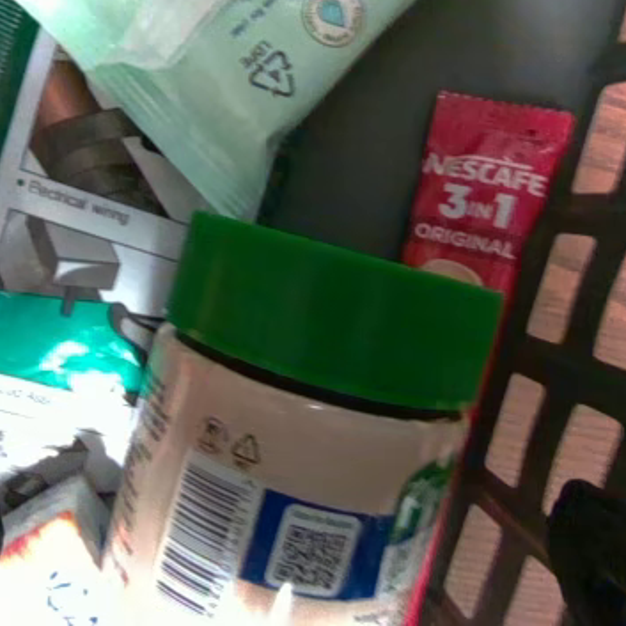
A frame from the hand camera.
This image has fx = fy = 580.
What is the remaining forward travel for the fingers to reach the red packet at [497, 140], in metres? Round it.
~0.08 m

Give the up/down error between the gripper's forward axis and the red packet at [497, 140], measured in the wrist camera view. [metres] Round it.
up: 0.05 m

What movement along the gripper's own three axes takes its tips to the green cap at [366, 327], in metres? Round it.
right: 0.02 m, up: 0.03 m, forward: 0.01 m

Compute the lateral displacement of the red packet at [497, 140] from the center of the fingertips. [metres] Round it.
right: 0.06 m

